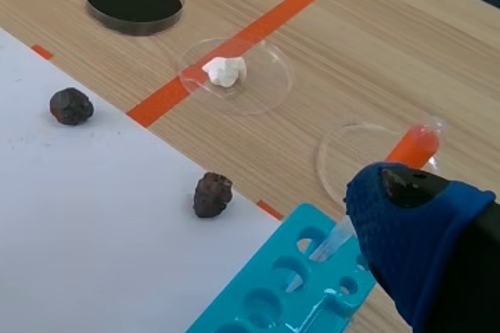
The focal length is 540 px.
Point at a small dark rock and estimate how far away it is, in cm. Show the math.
Position in the image: (71, 107)
Opposite edges: (56, 92), (85, 121)
Size in pixels = √((85 - 56)² + (121 - 92)²) = 41 px
True size ≈ 2.7 cm
Depth = focal length · true size / size in pixels = 540 · 2.7 / 41 = 35.6 cm
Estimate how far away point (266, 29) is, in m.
0.483
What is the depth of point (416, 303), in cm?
9.7
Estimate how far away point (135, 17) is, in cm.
46.3
